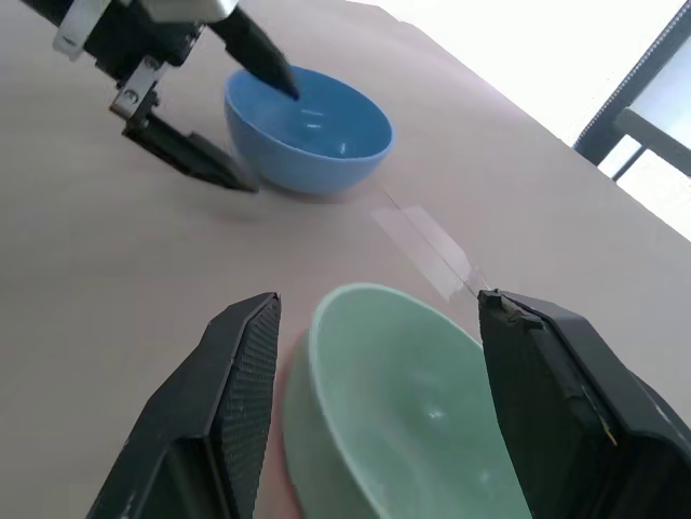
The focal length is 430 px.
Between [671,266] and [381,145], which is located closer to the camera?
[381,145]

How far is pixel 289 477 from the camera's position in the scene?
0.586 ft

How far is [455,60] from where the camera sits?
0.81 metres

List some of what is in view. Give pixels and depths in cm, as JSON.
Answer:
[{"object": "green bowl", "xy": [405, 404], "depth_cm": 22.4}, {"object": "blue bowl", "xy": [310, 129], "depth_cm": 36.8}]

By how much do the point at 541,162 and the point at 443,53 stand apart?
32.8 centimetres

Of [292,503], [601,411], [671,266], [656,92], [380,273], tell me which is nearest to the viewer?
[601,411]

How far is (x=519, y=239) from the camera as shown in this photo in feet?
1.43

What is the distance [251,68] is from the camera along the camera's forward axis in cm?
27.0

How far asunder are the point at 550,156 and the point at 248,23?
54.5 centimetres

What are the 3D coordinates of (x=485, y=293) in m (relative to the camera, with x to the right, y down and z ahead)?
(0.034, 0.008, 0.099)

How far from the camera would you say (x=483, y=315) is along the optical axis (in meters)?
0.10

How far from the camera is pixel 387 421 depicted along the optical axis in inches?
8.69

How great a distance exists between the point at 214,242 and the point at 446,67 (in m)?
0.63

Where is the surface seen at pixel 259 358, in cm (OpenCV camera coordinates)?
(-1.5, 1.9, 8.0)

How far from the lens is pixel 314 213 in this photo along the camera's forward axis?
13.10 inches

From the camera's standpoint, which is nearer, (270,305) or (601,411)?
(601,411)

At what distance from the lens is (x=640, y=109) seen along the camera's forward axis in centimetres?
84.4

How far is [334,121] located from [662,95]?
805 millimetres
